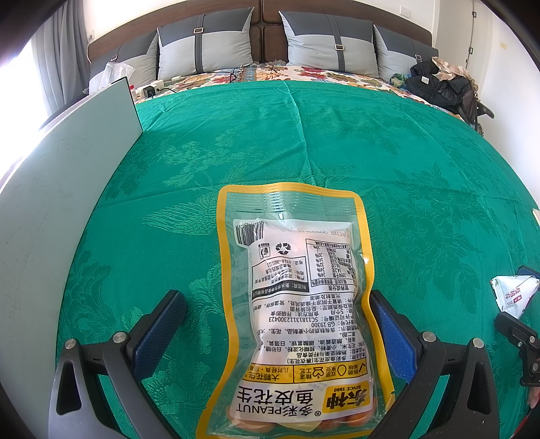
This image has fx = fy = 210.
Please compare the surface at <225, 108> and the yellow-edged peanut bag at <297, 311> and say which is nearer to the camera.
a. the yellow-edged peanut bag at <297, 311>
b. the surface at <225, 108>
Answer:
a
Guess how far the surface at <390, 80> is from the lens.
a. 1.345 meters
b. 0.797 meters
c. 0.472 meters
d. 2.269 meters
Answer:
b
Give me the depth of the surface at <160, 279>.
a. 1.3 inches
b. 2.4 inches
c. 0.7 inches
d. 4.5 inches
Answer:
d
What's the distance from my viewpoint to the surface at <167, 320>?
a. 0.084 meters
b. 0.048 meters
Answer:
a
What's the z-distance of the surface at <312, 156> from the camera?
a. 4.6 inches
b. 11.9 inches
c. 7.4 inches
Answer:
c
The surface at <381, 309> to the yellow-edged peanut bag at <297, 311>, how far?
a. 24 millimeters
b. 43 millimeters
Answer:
b
